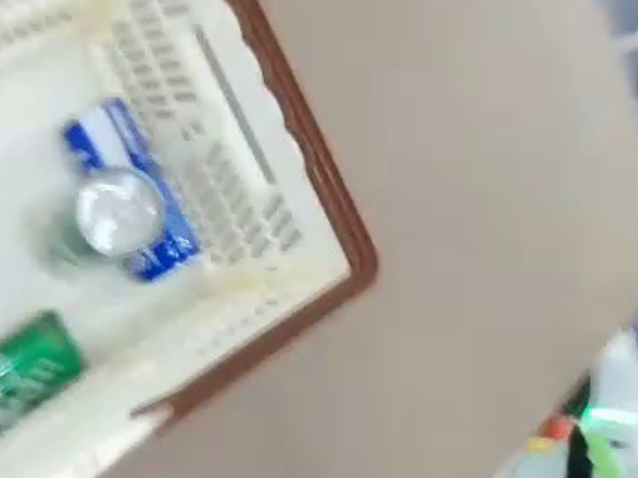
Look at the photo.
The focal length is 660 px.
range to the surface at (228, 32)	368 mm
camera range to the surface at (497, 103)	776 mm
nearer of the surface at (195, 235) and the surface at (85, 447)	The surface at (85, 447)
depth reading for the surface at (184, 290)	513 mm
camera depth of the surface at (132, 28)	444 mm
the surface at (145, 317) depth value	490 mm
